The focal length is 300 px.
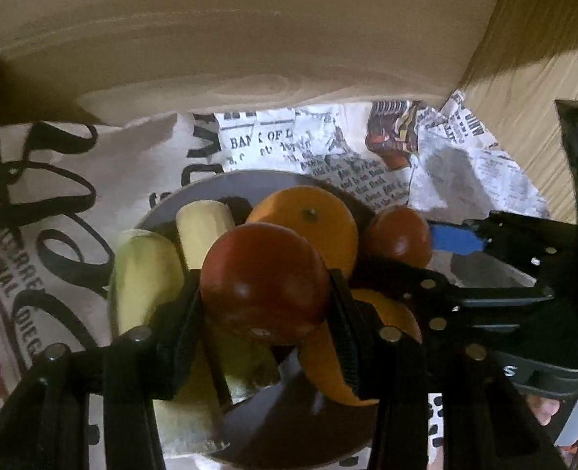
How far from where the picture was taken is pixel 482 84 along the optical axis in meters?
0.292

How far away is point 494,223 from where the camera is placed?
0.518 feet

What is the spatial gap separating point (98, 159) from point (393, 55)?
285 millimetres

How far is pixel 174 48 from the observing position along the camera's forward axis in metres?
0.169

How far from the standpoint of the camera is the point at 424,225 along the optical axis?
16.5 cm

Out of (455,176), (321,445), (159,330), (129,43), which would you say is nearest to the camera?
(159,330)

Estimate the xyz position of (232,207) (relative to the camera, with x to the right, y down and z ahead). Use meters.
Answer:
(-0.038, -0.018, 0.195)

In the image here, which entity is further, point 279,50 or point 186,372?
point 279,50

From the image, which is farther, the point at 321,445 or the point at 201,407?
the point at 321,445

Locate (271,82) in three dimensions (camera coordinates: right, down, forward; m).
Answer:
(-0.014, -0.130, 0.231)

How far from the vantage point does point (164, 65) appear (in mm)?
178

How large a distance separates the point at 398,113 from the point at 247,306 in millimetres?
317

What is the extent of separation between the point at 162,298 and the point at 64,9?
0.609 feet

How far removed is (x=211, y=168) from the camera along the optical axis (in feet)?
0.759

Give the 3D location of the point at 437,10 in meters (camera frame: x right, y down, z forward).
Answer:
(0.161, -0.223, 0.215)

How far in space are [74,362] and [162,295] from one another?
0.202 ft

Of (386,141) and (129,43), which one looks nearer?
(129,43)

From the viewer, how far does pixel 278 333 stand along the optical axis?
0.309 feet

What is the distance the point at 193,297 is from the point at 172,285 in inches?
1.70

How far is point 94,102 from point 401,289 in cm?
23.8

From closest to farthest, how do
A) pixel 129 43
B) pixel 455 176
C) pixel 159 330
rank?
pixel 159 330 → pixel 129 43 → pixel 455 176

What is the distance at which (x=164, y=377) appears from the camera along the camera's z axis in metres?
0.066

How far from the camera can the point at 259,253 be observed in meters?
0.093
